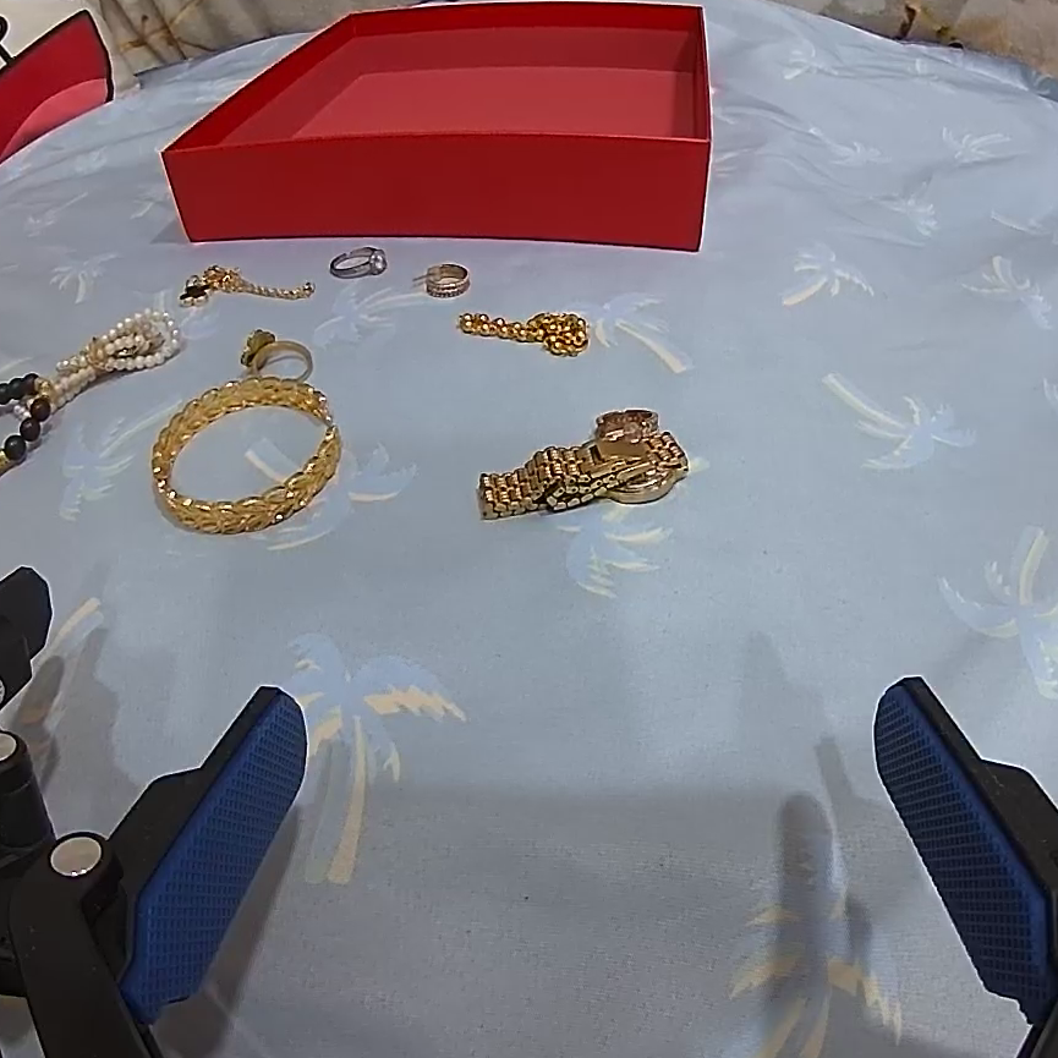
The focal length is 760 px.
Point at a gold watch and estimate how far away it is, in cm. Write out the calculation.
Position in the image: (590, 471)
Endpoints: (515, 469), (684, 451)
Size in pixels = √((684 − 515)² + (469 − 451)²) = 170 px
Actual size ≈ 4.4 cm
Depth = focal length × actual size / size in pixels = 760 × 4.4 / 170 = 19.7 cm
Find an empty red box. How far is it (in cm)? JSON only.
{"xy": [455, 184], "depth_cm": 27.9}
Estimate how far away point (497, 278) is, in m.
0.28
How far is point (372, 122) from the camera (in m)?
0.40
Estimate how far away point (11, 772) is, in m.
0.07
